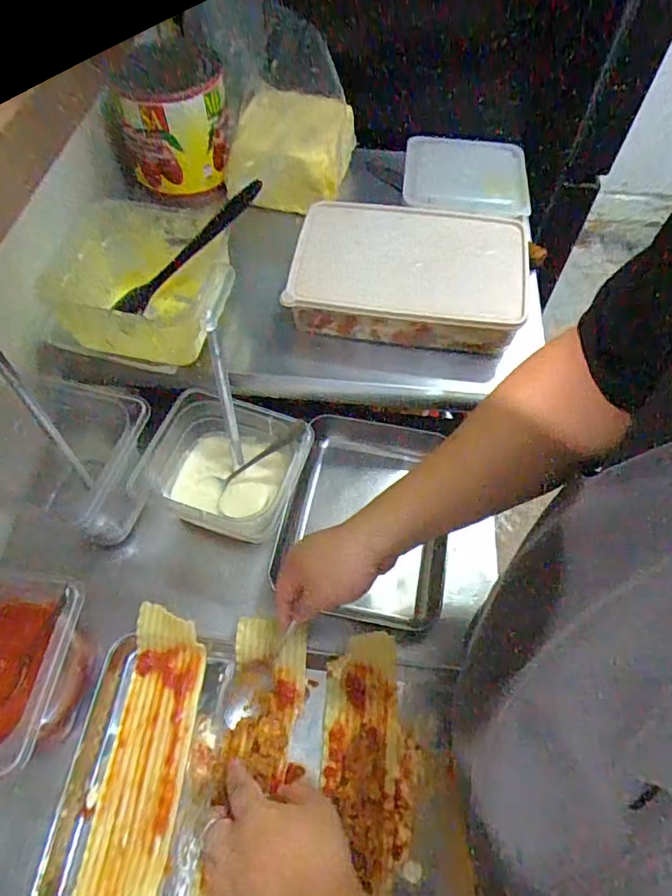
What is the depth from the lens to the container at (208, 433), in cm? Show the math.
Edges: (154, 435), (293, 492)
Physical size across the line of sight ≈ 18.4 cm
Size in the image = √((293 − 154)² + (492 − 435)²) = 150 px
Focal length ≈ 530 px
Depth = focal length × physical size ÷ size in the image = 530 × 18.4 ÷ 150 = 65.0 cm
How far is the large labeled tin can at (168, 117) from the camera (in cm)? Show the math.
Edges: (173, 35), (173, 200)
Physical size across the line of sight ≈ 23.7 cm
Size in the image = 200 − 35 = 165 px
Depth = focal length × physical size ÷ size in the image = 530 × 23.7 ÷ 165 = 76.1 cm
